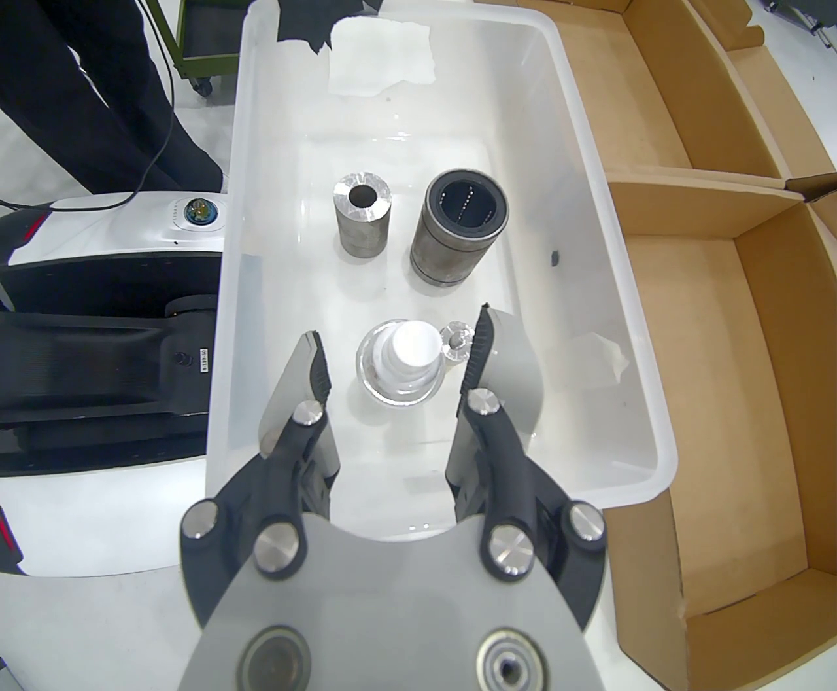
1. Give me the width of the steel cylinder, please. Answer in cm. Just the number.
3.5
2. How far does the steel cylinder extend at its longest? Answer in cm. Just the number.
6.0
3. How much distance separates the camera from the bearing? Answer in cm. Just the number.
17.9
